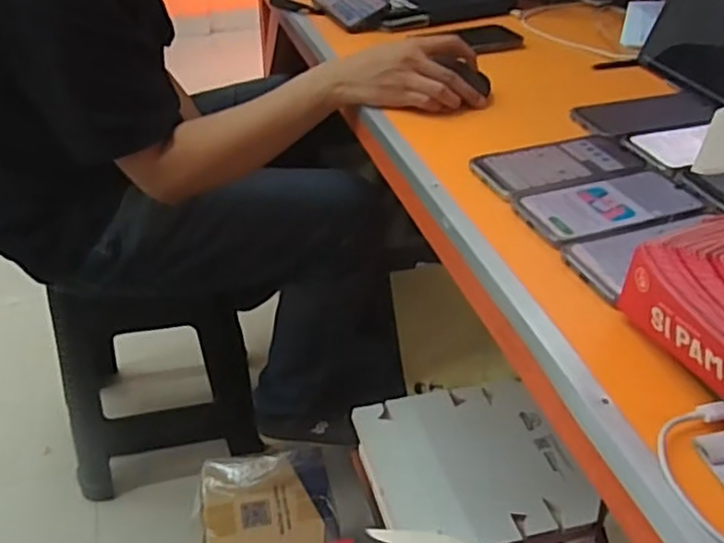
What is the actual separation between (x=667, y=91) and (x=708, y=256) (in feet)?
1.756

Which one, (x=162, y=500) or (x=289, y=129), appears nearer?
(x=289, y=129)

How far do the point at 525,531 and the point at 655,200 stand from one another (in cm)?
54.9

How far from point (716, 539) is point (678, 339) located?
0.416ft

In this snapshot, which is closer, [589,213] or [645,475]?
[645,475]

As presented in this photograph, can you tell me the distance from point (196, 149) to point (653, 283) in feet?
1.903

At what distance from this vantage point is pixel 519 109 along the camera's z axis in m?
0.804

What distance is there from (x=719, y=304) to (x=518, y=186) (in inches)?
10.93

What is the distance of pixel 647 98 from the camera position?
33.23 inches

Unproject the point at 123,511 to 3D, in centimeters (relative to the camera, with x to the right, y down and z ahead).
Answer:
(-47.6, 47.7, 134.6)

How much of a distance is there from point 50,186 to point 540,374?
28.63 inches

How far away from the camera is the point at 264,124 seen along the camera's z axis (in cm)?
83.4

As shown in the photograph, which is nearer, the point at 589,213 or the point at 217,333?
the point at 589,213

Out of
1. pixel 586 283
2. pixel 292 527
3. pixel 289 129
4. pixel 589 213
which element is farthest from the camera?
pixel 292 527

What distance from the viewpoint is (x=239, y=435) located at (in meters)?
1.308

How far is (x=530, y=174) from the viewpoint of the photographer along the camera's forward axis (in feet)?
2.169

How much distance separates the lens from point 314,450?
1100 millimetres

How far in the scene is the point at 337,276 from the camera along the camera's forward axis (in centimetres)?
106.9

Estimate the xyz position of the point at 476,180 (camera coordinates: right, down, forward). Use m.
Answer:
(0.113, -0.089, 0.662)

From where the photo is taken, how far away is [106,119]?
849 mm

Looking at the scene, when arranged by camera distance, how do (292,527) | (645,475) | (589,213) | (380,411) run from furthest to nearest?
(380,411) > (292,527) > (589,213) > (645,475)

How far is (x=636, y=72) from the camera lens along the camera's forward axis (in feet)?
2.975

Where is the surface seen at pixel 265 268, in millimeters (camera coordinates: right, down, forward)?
(-150, -5, 1053)
